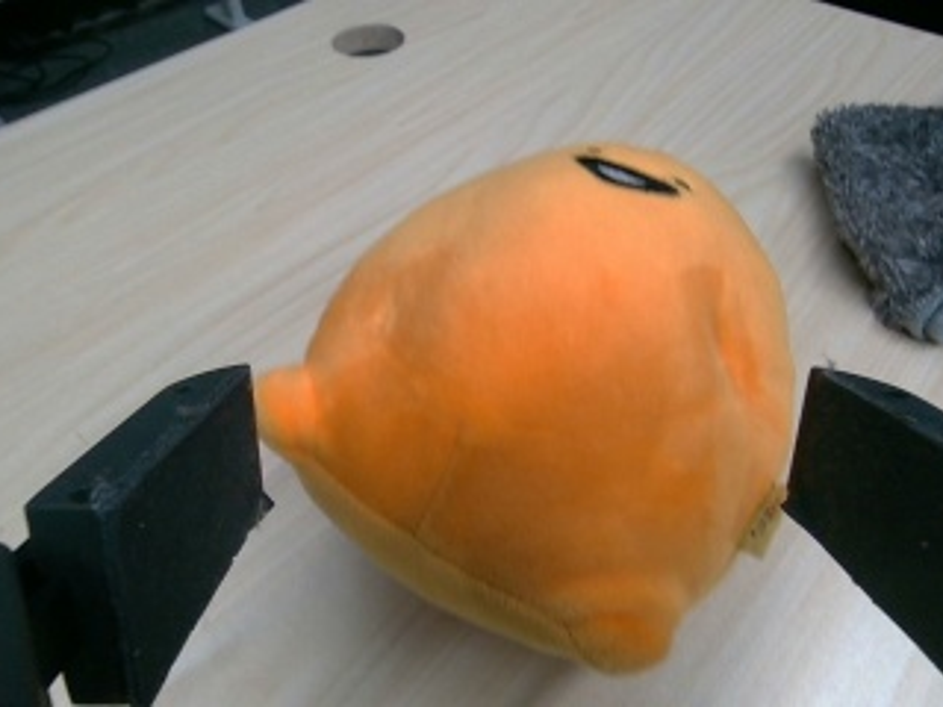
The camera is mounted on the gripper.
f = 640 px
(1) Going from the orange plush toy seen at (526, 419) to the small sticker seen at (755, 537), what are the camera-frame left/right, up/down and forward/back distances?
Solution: 5.2 cm to the right, 2.8 cm down and 1.7 cm forward
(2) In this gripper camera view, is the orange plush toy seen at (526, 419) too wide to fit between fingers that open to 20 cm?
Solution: No
